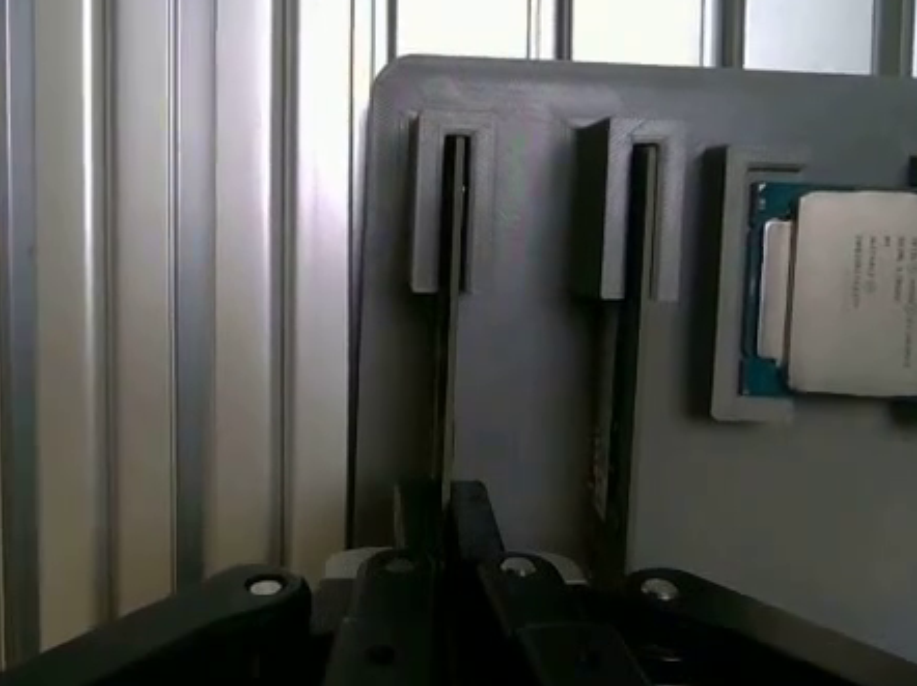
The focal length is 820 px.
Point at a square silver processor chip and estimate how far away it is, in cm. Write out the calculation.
Pixel: (880, 258)
Endpoints: (873, 394), (887, 193)
Span in pixels = √((887 − 873)² + (394 − 193)²) = 201 px
True span ≈ 4.1 cm
Depth = focal length × true span / span in pixels = 820 × 4.1 / 201 = 16.7 cm
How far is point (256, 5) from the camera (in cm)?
18.2
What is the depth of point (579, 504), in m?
0.181
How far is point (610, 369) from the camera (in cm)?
17.0
